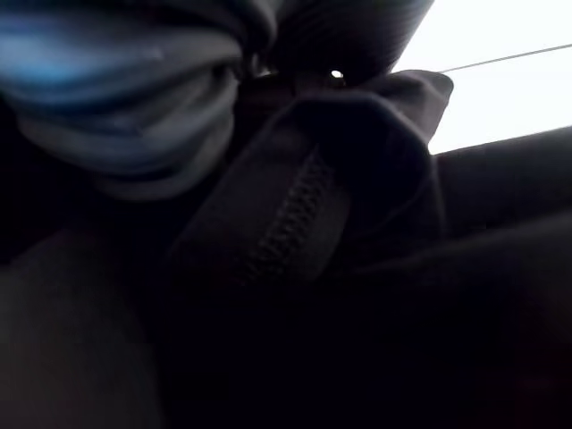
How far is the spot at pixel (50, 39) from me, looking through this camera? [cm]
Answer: Seen from the camera, the spot at pixel (50, 39) lies at a depth of 7.0 cm.
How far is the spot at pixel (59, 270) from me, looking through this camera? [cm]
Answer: Seen from the camera, the spot at pixel (59, 270) lies at a depth of 9.2 cm.
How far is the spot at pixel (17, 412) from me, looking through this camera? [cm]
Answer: Seen from the camera, the spot at pixel (17, 412) lies at a depth of 7.1 cm.
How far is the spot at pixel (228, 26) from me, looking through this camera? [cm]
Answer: Seen from the camera, the spot at pixel (228, 26) lies at a depth of 7.9 cm.
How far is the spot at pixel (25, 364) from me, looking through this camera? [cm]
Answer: Seen from the camera, the spot at pixel (25, 364) lies at a depth of 7.8 cm.
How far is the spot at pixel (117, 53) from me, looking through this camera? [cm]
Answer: Seen from the camera, the spot at pixel (117, 53) lies at a depth of 7.1 cm.
